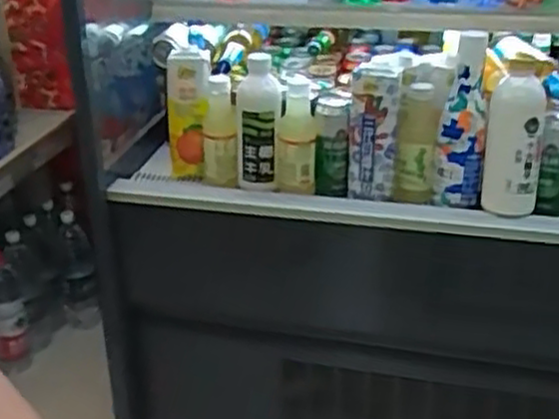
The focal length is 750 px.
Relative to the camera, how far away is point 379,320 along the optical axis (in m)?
1.296

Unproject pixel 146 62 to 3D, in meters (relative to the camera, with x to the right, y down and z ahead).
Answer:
(-0.293, -0.324, 1.633)

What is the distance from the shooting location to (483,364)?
4.236ft

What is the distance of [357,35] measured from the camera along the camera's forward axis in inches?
58.70

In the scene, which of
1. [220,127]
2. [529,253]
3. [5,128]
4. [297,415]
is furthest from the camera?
[5,128]

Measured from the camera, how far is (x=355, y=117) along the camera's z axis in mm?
1219

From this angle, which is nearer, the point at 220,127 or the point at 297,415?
the point at 220,127

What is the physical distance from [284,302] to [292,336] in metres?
0.069

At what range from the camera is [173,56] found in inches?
52.54

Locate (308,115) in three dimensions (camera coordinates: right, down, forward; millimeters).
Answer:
(50, -160, 1273)

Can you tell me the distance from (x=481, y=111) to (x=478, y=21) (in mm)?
182

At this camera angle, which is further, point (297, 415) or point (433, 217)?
point (297, 415)

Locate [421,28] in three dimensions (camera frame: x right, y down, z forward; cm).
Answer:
(24.9, -31.7, 132.1)

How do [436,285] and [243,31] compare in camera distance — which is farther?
[243,31]

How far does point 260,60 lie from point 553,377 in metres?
0.722

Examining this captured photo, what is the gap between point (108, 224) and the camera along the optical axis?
4.444 feet

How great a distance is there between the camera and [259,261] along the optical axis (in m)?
1.301

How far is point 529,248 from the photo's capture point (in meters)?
1.147

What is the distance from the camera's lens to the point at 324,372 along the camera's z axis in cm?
137.5

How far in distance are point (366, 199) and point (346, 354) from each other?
0.290 metres

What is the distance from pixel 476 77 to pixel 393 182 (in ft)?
0.742

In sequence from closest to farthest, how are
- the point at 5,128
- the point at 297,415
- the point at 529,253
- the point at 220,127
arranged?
1. the point at 529,253
2. the point at 220,127
3. the point at 297,415
4. the point at 5,128

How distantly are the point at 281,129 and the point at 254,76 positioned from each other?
4.13 inches
